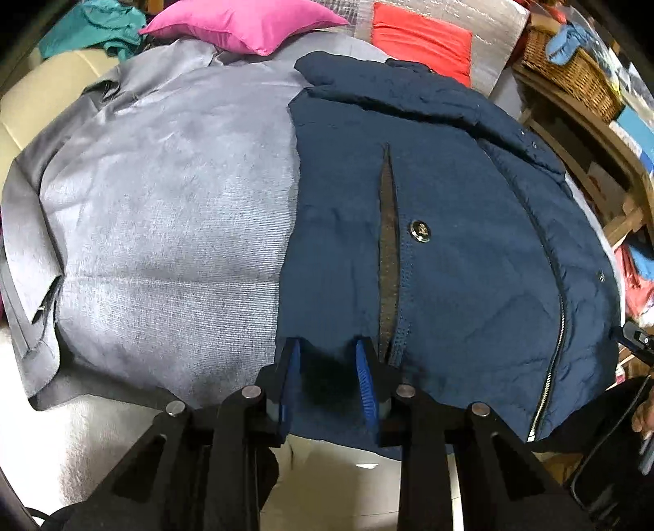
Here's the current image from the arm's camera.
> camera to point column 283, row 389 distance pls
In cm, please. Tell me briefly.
8.2 cm, roughly.
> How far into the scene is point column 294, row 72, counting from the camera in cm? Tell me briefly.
Roughly 33.4 cm.
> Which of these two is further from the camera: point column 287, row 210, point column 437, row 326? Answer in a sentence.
The more distant is point column 287, row 210.
